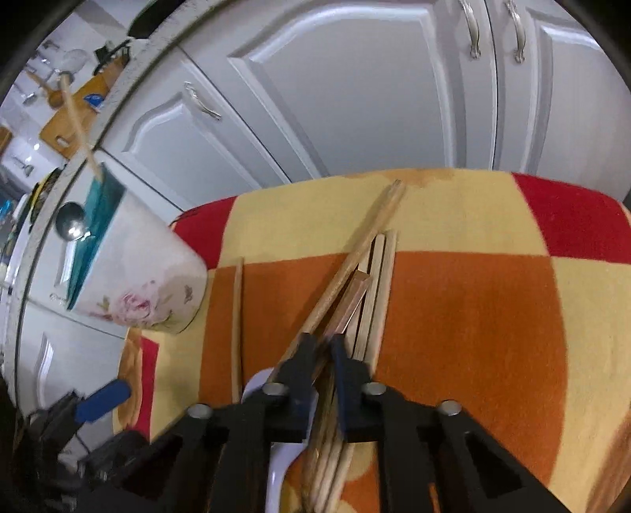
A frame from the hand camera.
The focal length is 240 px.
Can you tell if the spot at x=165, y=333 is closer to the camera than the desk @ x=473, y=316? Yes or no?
no

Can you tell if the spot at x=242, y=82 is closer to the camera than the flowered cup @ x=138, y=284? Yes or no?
no

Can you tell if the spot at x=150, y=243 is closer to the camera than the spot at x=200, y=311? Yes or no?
yes

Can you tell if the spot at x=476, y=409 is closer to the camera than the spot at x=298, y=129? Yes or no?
yes

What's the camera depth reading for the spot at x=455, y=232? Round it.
13 cm

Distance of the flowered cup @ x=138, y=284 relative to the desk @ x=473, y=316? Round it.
22 cm

